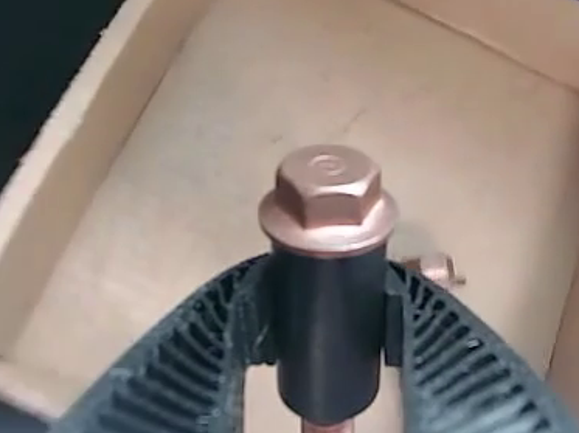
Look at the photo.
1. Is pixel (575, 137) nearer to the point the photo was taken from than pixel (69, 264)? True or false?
false
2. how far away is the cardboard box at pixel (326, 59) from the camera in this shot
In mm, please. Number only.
232
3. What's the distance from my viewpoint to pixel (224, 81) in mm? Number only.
221
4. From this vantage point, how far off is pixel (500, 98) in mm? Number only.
239
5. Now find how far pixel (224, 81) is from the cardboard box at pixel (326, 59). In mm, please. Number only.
36
